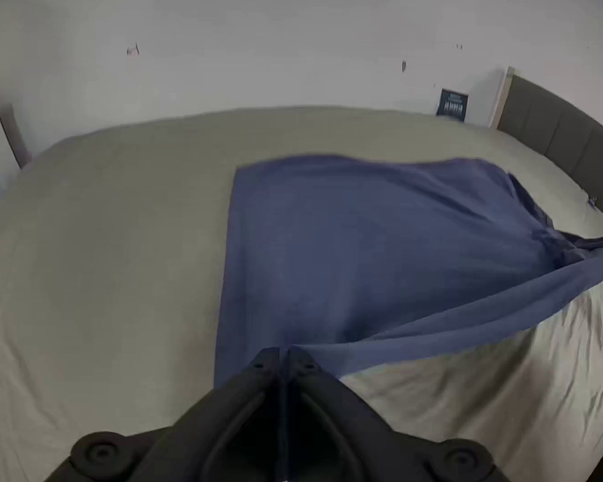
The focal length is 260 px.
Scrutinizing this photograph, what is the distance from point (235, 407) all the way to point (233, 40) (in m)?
0.925

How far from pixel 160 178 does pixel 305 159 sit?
0.908 ft

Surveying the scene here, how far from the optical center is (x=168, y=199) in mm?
383

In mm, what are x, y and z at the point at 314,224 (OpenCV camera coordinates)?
(17, -21, 329)

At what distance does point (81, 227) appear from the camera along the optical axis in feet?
1.061

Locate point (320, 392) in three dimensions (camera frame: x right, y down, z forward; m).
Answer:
(0.007, 0.050, 0.075)

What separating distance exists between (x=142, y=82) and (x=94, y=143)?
0.871 ft

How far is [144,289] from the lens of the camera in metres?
0.259

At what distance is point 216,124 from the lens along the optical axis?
2.169ft

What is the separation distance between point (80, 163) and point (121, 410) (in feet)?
2.168

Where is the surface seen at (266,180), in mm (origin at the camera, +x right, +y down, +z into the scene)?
(-55, -97, 397)

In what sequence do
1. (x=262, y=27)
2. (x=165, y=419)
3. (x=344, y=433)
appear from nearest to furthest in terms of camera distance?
1. (x=344, y=433)
2. (x=165, y=419)
3. (x=262, y=27)

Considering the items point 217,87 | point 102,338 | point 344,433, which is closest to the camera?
point 344,433

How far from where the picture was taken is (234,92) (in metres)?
0.768

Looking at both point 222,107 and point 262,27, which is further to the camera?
point 222,107

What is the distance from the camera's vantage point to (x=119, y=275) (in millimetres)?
268

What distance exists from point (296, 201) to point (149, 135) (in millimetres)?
561

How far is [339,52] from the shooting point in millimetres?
737

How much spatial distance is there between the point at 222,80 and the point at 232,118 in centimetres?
17.8

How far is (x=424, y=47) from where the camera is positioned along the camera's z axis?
29.49 inches

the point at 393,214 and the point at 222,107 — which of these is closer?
the point at 393,214

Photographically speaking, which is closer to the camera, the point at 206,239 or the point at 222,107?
the point at 206,239

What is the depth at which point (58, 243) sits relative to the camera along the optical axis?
295 millimetres
